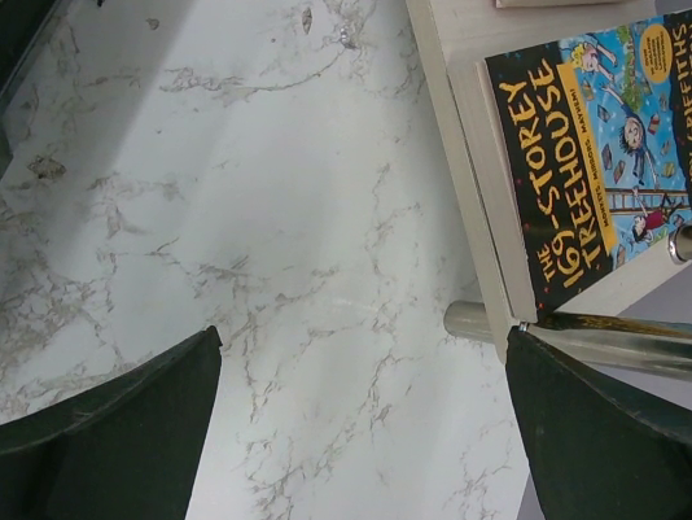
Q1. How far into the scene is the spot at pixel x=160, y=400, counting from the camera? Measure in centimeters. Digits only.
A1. 11

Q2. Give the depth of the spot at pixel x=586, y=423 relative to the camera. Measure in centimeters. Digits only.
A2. 9

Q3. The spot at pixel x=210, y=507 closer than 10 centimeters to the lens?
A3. no

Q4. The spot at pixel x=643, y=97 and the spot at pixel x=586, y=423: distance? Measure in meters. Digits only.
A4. 0.26

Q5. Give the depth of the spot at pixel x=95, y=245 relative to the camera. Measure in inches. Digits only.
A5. 9

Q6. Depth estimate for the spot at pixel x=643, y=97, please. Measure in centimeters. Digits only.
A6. 28

